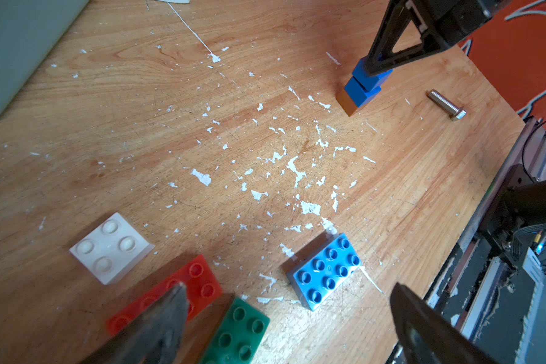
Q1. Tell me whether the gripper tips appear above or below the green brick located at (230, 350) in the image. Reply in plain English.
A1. In the image, the gripper tips are above the green brick located at (230, 350).

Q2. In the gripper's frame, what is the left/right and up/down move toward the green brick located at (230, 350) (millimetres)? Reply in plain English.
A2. Before approaching the green brick located at (230, 350), the arm must first move 39 millimeters to the left and 77 millimeters down.

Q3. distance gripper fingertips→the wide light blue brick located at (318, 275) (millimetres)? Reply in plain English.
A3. The wide light blue brick located at (318, 275) sits 92 millimeters from the gripper's fingertips.

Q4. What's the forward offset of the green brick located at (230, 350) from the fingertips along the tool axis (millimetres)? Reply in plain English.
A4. The approach depth from the fingertips to the green brick located at (230, 350) is about 15 millimeters.

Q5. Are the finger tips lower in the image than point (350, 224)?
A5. Yes.

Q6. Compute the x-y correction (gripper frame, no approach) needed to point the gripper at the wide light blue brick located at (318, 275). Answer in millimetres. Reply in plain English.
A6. To center the wide light blue brick located at (318, 275) on the tool axis, the gripper moves 28 millimeters to the right and 62 millimeters down.

